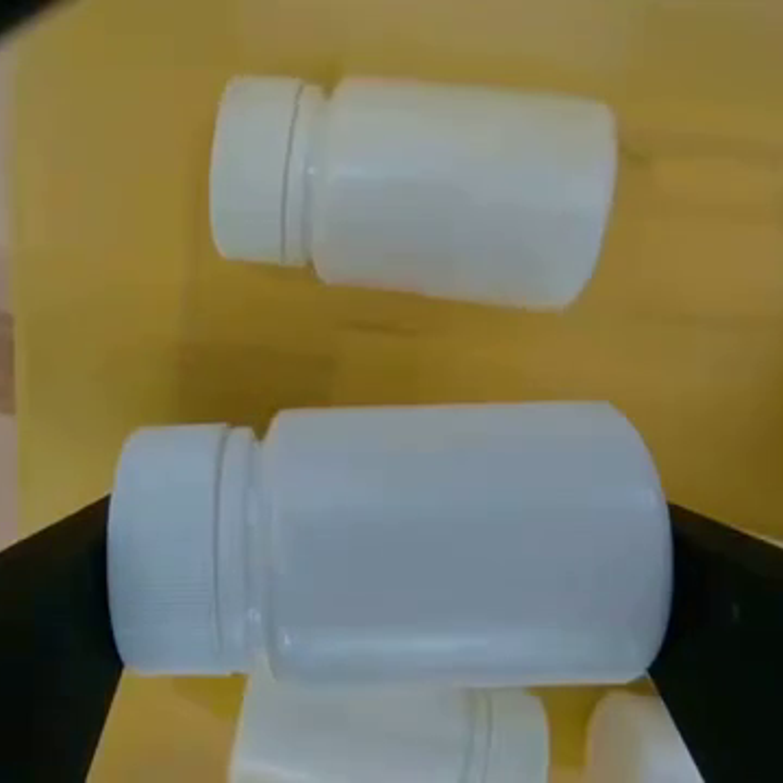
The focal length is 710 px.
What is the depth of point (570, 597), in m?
0.084
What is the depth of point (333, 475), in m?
0.088
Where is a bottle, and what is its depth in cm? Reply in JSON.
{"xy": [427, 185], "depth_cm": 12.2}
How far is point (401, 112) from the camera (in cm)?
12.4
